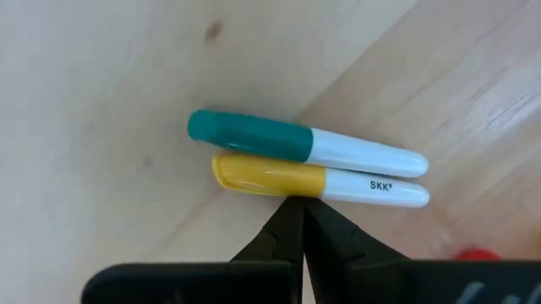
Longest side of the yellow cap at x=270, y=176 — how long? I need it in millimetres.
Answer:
About 38 millimetres.
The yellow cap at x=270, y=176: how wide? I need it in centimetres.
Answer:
About 1.2 centimetres.
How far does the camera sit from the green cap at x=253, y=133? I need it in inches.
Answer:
About 3.3 inches.
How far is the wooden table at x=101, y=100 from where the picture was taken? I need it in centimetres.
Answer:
About 8.0 centimetres.
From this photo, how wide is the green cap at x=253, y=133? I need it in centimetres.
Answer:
About 1.2 centimetres.
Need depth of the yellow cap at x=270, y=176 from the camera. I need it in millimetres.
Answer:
About 91 millimetres.
